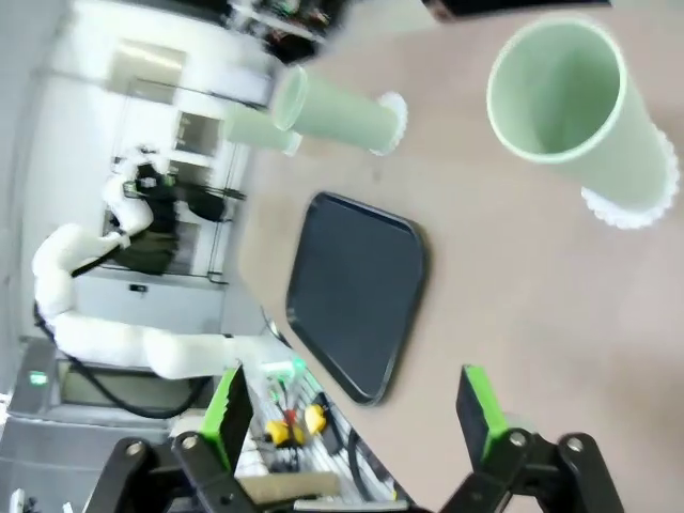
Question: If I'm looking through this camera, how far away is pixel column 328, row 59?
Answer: 75.3 cm

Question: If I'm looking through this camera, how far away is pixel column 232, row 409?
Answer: 11.2 cm

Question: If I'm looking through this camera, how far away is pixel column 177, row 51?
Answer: 342.3 cm

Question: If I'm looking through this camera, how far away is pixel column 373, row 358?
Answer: 52.5 cm

